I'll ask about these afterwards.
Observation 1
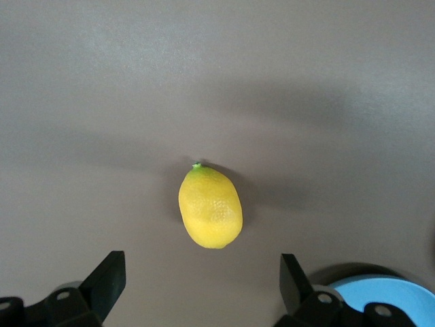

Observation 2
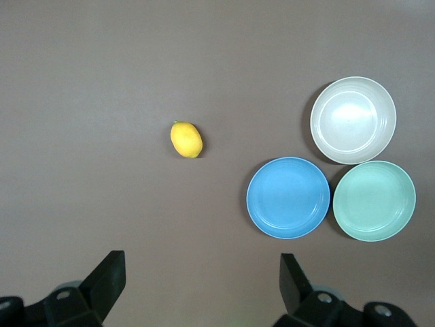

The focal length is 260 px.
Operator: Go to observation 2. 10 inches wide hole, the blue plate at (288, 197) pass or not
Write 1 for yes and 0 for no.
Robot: 1
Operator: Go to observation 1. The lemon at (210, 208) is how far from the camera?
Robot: Around 9.8 inches
